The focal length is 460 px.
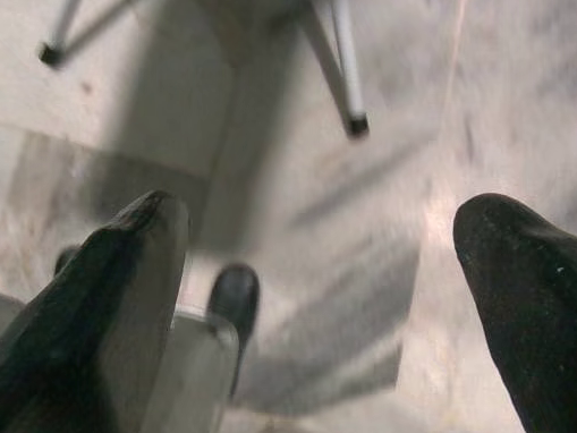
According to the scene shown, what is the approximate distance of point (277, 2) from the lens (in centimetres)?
70.0

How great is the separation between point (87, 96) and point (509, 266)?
74.2cm

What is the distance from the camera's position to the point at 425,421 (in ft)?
2.124

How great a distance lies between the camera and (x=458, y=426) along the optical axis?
0.645 metres

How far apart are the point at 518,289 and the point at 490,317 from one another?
0.014 metres

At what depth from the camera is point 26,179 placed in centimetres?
70.3

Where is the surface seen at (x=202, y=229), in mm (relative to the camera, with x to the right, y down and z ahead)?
(-128, 18, 678)

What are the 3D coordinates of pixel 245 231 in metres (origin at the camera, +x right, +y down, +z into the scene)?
(-0.064, 0.022, 0.676)

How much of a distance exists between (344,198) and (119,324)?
24.33 inches

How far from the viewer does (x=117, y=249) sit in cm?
7.0

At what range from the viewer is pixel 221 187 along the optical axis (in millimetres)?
682

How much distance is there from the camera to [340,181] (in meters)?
0.673

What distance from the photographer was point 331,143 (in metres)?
0.677

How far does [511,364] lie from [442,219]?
0.611 m

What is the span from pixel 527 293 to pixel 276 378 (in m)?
0.627

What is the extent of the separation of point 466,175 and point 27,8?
0.741m

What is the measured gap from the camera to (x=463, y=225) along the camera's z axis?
100 mm

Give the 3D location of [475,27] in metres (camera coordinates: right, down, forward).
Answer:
(0.285, -0.287, 0.680)
